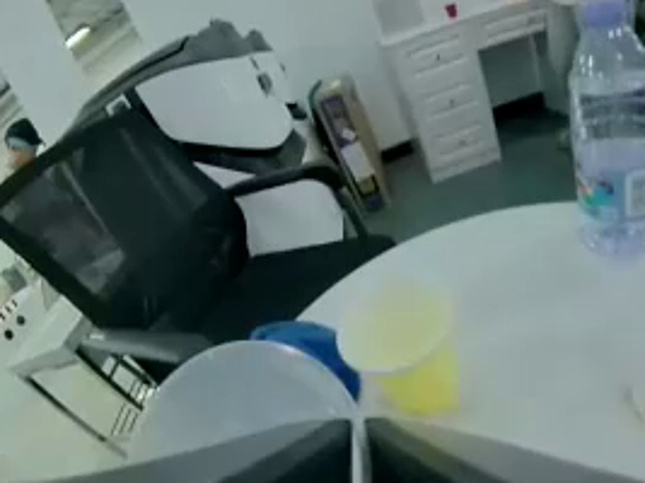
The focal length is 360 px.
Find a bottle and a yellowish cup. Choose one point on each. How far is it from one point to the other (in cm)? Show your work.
Bottle: at (614, 88), depth ≈ 19.1 cm
Yellowish cup: at (399, 344), depth ≈ 20.3 cm
Gap in the image plane ≈ 20.7 cm
Depth gap = 20.3 − 19.1 = 1.2 cm
Distance = √(gap in the image plane² + depth gap²) = √(20.7² + 1.2²) = 20.7 cm
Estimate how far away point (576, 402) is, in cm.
19.7
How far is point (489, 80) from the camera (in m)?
2.146
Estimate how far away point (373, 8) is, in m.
1.693
